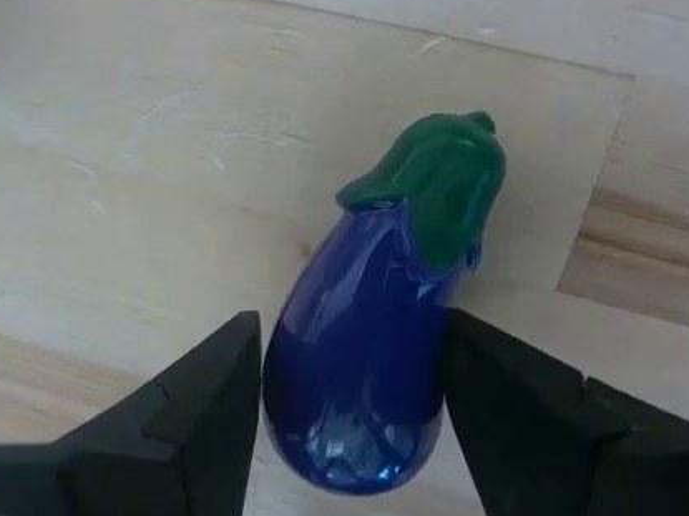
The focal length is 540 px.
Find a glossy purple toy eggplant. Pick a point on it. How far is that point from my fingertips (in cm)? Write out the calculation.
Where the fingertips would meet: at (351, 330), depth: about 10.9 cm
Glossy purple toy eggplant: at (354, 349), depth: about 8.9 cm
Forward = object depth - fingertip depth = 8.9 - 10.9 = -2.0 cm
Right of the fingertips: about -0.1 cm
Down from the fingertips: about 0.0 cm
Straight-line distance = sqrt(forward^2 + right^2 + down^2) = sqrt((-2.0)^2 + (-0.1)^2 + 0.0^2) = 2.0 cm
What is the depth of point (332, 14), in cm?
10.8
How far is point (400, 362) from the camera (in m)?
0.090
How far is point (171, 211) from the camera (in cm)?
12.6
